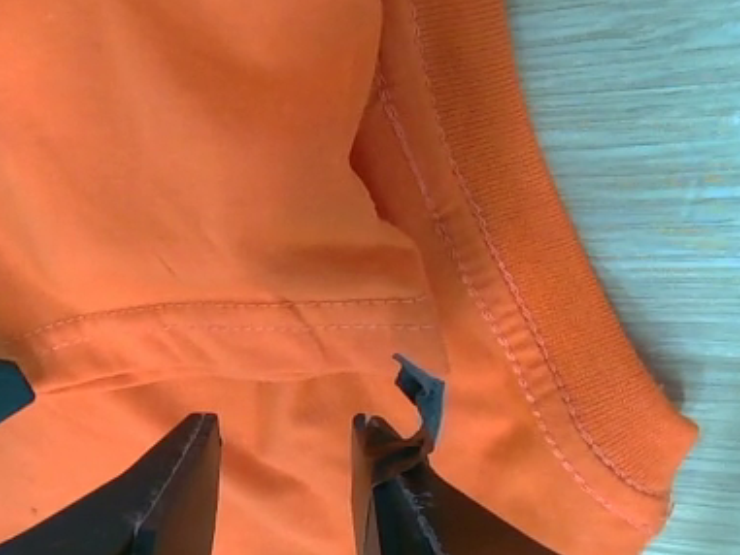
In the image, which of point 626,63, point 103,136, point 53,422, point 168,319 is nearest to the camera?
point 626,63

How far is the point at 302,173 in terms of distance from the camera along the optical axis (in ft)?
0.508

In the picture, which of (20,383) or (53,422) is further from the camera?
(53,422)

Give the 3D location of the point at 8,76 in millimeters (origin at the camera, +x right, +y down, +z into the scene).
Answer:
(-82, -46, 170)

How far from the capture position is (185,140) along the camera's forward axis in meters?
0.156

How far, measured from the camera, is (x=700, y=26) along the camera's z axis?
0.143 m

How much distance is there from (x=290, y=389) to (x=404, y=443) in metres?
0.084

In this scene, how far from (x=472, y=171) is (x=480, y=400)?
0.187 ft

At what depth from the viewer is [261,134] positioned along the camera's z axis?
15.3 cm

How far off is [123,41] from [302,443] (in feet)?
0.373

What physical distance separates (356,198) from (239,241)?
0.087 ft

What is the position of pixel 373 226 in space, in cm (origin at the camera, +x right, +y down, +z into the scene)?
(0.1, -1.0, 16.1)

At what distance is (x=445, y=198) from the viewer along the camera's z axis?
0.166m

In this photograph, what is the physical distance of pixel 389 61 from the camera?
156 millimetres

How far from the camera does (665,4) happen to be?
14.3 centimetres

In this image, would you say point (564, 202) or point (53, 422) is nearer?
point (564, 202)

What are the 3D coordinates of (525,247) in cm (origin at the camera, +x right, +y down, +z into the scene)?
(3.3, -0.6, 16.8)

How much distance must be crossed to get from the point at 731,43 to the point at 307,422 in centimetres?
12.9

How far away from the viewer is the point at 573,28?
0.486 ft

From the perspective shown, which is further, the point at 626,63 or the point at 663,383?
the point at 663,383

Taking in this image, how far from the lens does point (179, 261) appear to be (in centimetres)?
17.6

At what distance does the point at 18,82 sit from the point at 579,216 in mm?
128

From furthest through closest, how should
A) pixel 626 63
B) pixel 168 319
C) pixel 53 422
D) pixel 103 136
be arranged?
pixel 53 422 → pixel 168 319 → pixel 103 136 → pixel 626 63
